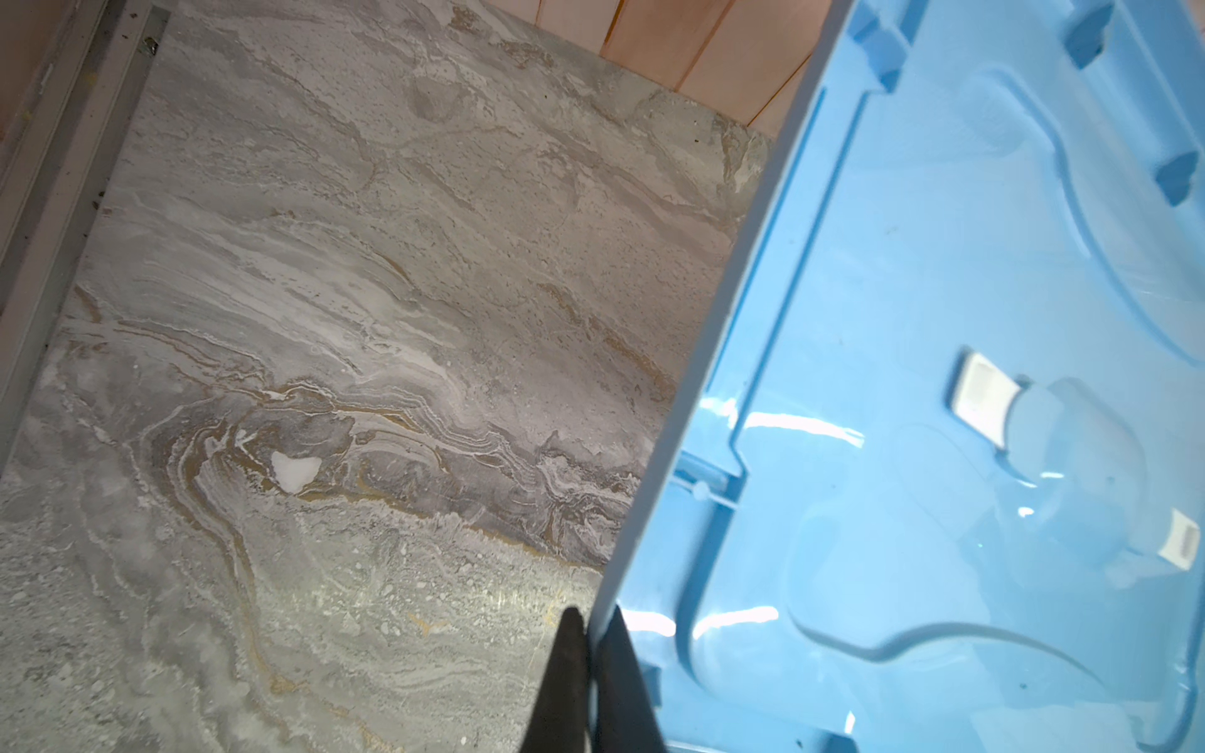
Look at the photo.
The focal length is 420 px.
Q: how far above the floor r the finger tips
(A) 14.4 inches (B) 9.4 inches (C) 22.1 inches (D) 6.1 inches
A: D
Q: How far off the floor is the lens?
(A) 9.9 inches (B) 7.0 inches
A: A
